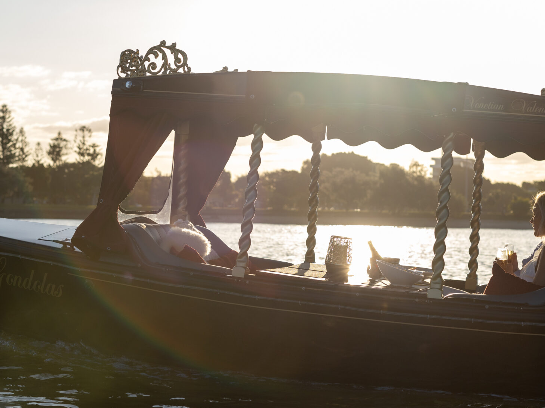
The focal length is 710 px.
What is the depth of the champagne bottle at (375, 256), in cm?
716.0
